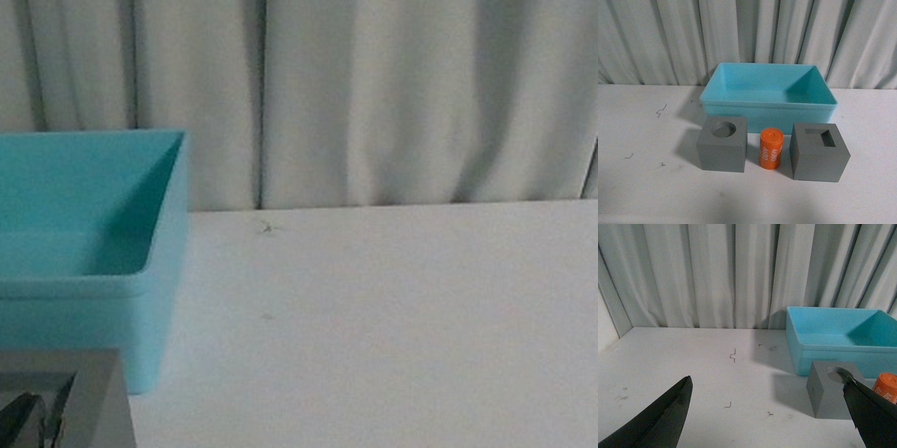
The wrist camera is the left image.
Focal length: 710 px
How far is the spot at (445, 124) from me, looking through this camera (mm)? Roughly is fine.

679 mm.

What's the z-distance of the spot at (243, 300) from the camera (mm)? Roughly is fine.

574 mm.

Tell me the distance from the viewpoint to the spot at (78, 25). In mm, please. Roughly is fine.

580 mm.

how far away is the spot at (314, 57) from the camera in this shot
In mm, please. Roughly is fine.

609 mm.

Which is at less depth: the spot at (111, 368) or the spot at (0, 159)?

The spot at (111, 368).

